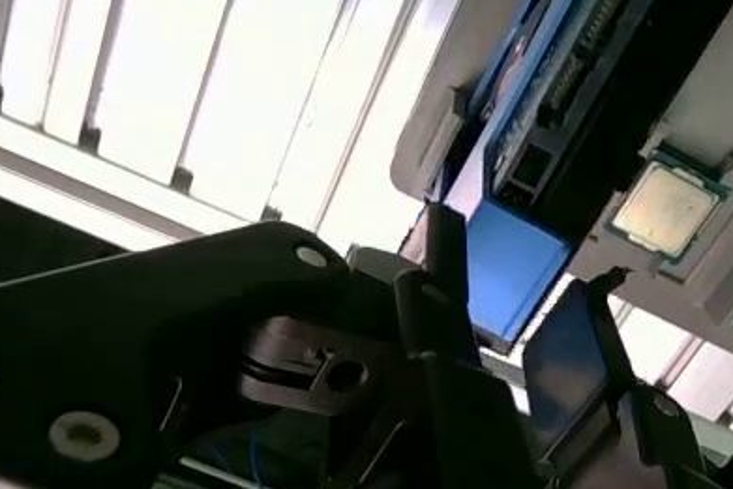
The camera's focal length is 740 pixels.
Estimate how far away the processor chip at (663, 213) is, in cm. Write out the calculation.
Actual size ≈ 3.3 cm
Opposite edges: (642, 245), (690, 174)
Size in pixels = √((690 - 642)² + (245 - 174)²) = 86 px
Depth = focal length · actual size / size in pixels = 740 · 3.3 / 86 = 28.4 cm
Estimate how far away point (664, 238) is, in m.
0.299
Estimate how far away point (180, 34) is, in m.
0.284
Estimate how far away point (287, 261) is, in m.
0.104
